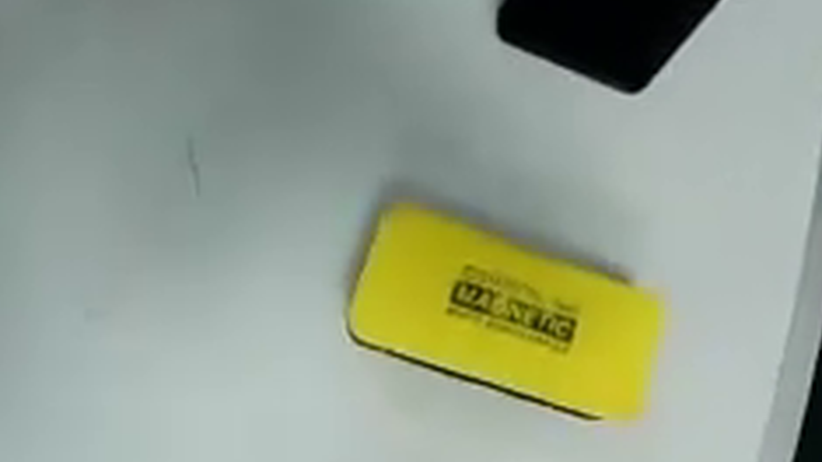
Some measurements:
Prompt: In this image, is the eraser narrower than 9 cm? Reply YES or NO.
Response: YES

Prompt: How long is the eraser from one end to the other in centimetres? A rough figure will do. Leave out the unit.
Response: 11

